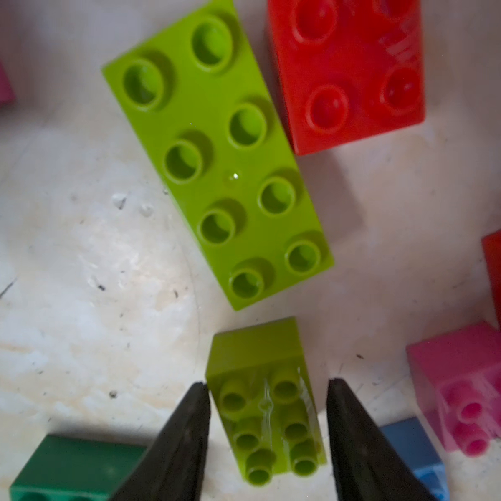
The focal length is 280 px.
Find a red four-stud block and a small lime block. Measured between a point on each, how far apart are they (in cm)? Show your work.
Red four-stud block: pixel (345, 74), depth ≈ 6.2 cm
Small lime block: pixel (267, 415), depth ≈ 9.1 cm
Difference across the image ≈ 8.8 cm
Depth difference = 9.1 - 6.2 = 2.9 cm
Distance = sqrt(difference across the image^2 + depth difference^2) = sqrt(8.8^2 + 2.9^2) = 9.3 cm
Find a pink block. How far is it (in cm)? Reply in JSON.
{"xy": [473, 386], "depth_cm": 9.2}
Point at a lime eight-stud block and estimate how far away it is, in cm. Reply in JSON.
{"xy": [220, 160], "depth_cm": 6.7}
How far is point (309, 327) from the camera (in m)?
0.11
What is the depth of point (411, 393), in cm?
11.8
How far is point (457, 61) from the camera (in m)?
0.08
